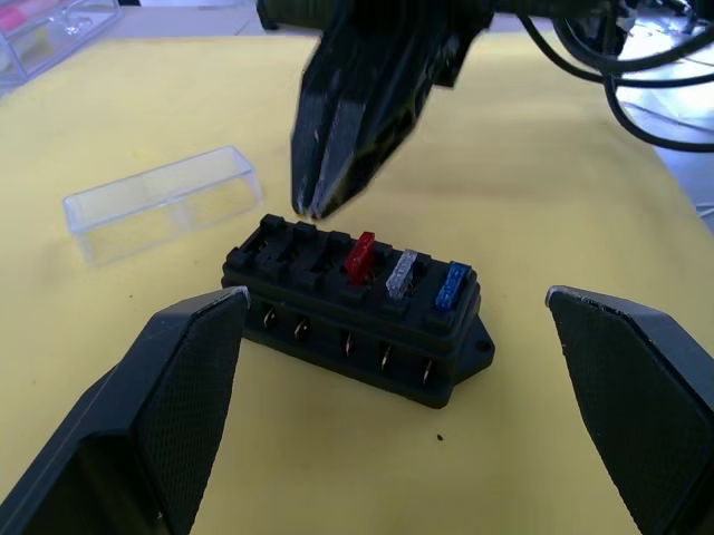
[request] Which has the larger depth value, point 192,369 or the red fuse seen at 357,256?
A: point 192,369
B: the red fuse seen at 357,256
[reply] B
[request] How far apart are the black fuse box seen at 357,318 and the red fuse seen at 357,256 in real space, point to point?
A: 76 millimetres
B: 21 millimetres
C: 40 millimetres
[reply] B
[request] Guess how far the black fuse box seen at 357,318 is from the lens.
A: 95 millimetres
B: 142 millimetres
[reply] B
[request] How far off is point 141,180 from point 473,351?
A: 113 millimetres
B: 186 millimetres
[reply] B
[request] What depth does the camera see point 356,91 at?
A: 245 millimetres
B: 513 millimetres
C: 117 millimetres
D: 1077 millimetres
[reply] C
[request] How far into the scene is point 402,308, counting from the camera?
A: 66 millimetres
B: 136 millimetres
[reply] B
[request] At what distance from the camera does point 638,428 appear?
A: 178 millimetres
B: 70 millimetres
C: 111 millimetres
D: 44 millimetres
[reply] B
